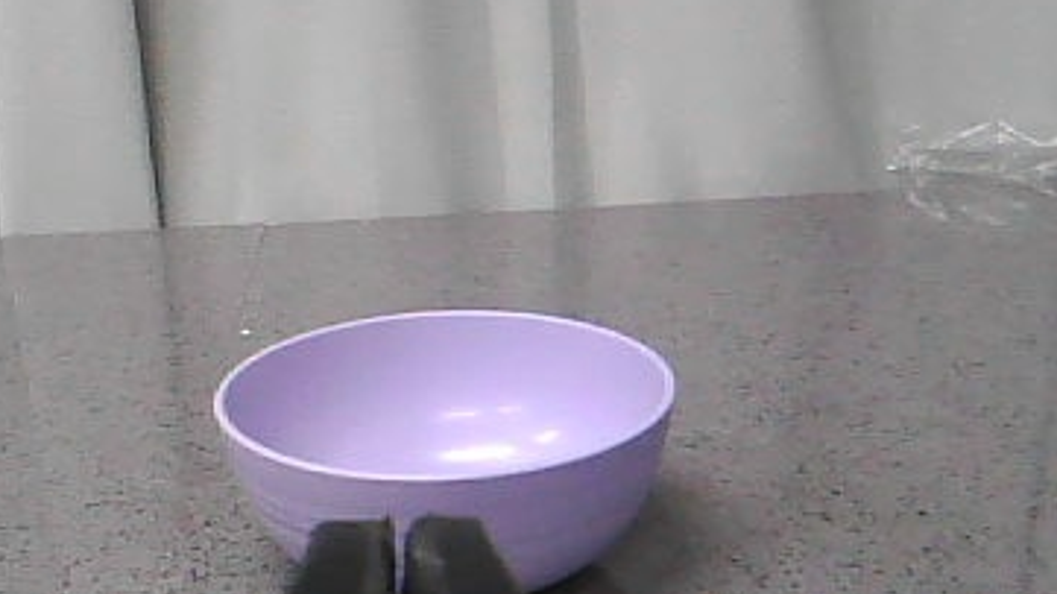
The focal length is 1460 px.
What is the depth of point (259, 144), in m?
0.864
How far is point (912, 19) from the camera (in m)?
0.864
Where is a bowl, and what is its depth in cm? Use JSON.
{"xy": [516, 419], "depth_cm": 47.0}
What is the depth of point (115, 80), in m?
0.833
